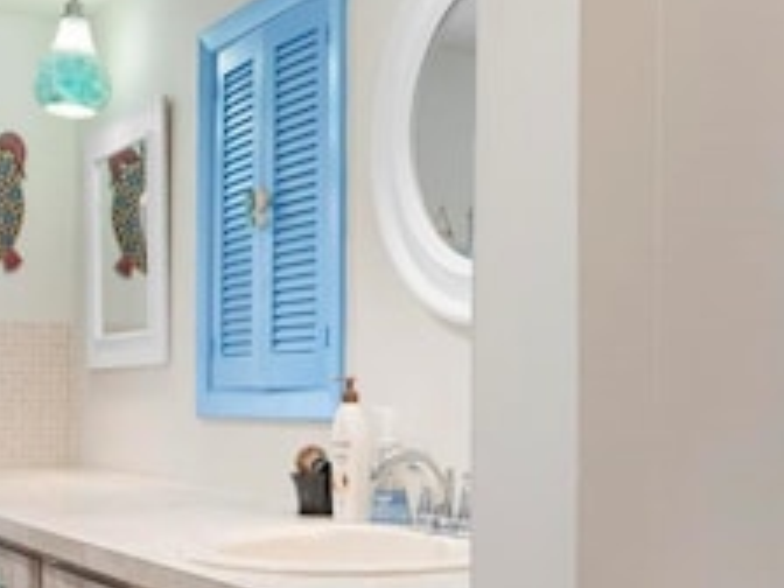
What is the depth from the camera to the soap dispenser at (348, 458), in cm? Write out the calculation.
Edges: (348, 375), (354, 522)
Actual span across the line of sight: about 27.2 cm
Apparent span = sqrt((354 - 348)^2 + (522 - 375)^2) = 147 px
Focal length: about 1140 px
Distance from the camera = focal length * actual span / apparent span = 1140 * 27.2 / 147 = 210.9 cm
